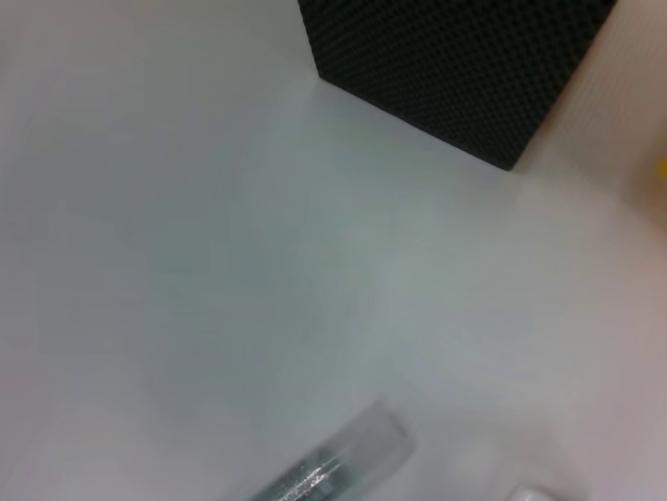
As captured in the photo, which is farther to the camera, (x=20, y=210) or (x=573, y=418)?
(x=20, y=210)

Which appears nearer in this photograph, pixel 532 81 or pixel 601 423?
pixel 532 81

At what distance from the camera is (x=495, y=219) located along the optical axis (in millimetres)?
197

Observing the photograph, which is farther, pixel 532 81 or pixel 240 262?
pixel 240 262

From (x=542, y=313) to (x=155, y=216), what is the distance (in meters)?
0.126

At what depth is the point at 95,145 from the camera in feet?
0.703

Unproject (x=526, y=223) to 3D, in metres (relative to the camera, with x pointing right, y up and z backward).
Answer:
(0.058, 0.009, -0.196)

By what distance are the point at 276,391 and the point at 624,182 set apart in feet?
0.409

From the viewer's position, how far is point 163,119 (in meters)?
0.214

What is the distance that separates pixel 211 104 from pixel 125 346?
3.29 inches

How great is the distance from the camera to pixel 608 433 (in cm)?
18.3

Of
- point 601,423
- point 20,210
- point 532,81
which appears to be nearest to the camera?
point 532,81

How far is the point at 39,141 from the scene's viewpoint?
0.710 ft

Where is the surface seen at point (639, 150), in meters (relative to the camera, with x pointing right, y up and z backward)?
(0.092, 0.031, -0.197)

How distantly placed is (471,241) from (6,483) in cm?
16.3

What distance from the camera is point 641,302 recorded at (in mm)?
189

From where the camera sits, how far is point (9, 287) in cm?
20.8

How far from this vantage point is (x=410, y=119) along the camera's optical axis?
0.659ft

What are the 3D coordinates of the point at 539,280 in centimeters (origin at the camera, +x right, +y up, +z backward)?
(6.0, -0.9, -19.3)

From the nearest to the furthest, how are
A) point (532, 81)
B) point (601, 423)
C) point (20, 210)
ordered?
point (532, 81) < point (601, 423) < point (20, 210)

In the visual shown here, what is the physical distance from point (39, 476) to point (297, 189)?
0.393 feet

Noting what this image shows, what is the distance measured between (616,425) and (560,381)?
0.019 m

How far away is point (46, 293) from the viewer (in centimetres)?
20.7
